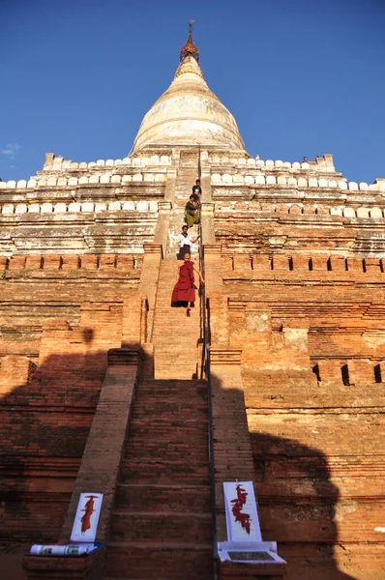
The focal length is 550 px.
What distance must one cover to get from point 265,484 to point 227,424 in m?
0.84

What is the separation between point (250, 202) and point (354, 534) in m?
14.9

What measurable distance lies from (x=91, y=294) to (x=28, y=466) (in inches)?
211

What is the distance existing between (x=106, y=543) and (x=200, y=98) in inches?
1307

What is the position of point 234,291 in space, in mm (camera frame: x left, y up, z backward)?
(-869, -30, -11391)

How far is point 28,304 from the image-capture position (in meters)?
12.2

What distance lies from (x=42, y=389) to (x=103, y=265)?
217 inches

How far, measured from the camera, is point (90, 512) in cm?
564

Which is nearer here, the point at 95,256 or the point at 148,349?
the point at 148,349

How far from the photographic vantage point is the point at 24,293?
1237 cm

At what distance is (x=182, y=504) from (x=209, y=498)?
0.31 meters

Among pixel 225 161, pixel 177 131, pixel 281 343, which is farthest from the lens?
pixel 177 131

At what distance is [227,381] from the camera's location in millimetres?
7539

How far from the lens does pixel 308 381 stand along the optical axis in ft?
26.5

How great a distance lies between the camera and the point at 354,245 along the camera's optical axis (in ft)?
55.0

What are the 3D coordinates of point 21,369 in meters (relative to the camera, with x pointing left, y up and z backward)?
(2.59, -1.21, -8.36)

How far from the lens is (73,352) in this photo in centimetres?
916

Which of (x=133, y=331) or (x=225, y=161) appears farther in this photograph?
(x=225, y=161)

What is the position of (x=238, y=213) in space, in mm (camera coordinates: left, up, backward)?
(-1429, 2391, -17156)

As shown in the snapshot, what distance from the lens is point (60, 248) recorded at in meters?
17.2

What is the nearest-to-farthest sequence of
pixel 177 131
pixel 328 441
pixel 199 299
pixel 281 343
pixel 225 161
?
pixel 328 441 < pixel 281 343 < pixel 199 299 < pixel 225 161 < pixel 177 131

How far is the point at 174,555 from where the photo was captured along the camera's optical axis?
544cm
